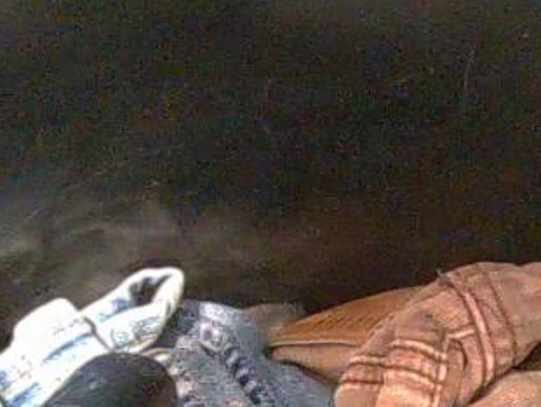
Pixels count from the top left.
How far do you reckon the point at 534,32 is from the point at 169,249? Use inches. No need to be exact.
6 in
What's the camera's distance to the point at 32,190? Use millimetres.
196 mm
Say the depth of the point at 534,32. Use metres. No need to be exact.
0.14 m
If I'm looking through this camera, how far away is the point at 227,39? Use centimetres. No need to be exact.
16 cm
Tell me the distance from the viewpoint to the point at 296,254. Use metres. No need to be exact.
0.24 m
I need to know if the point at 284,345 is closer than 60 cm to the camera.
yes
